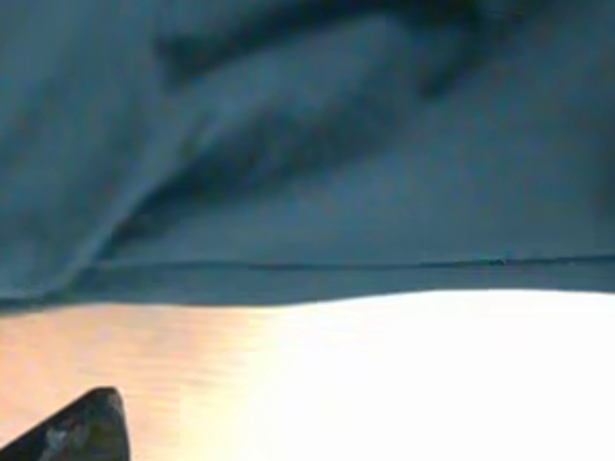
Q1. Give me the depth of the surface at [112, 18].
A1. 0.255 metres

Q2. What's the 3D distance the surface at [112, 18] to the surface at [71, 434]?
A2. 0.204 metres

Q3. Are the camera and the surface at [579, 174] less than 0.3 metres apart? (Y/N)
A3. Y

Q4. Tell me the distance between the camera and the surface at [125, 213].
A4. 0.288 metres

